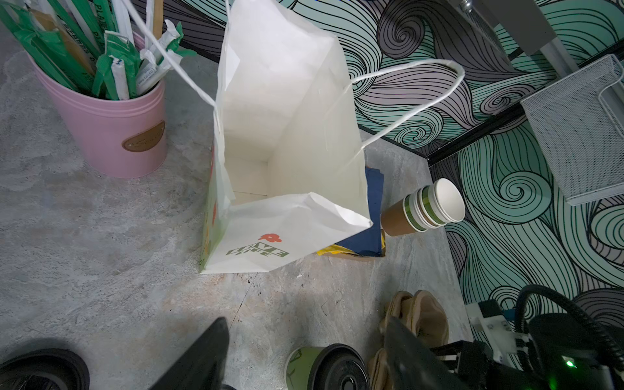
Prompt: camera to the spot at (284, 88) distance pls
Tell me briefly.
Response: In this image, the depth of the spot at (284, 88) is roughly 299 mm.

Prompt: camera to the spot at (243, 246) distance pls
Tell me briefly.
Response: In this image, the depth of the spot at (243, 246) is roughly 244 mm.

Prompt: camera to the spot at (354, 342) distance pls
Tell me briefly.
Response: In this image, the depth of the spot at (354, 342) is roughly 416 mm.

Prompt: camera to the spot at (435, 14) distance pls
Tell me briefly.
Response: In this image, the depth of the spot at (435, 14) is roughly 458 mm.

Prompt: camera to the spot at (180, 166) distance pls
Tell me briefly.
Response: In this image, the depth of the spot at (180, 166) is roughly 372 mm.

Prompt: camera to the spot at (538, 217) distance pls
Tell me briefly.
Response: In this image, the depth of the spot at (538, 217) is roughly 584 mm.

